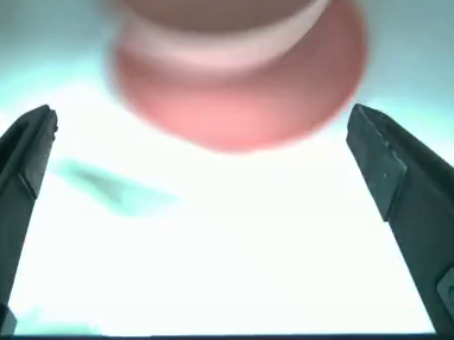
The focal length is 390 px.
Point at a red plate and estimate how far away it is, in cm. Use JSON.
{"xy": [247, 113], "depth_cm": 25.3}
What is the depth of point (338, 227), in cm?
22.8
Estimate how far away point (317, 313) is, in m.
0.222
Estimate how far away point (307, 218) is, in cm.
23.3
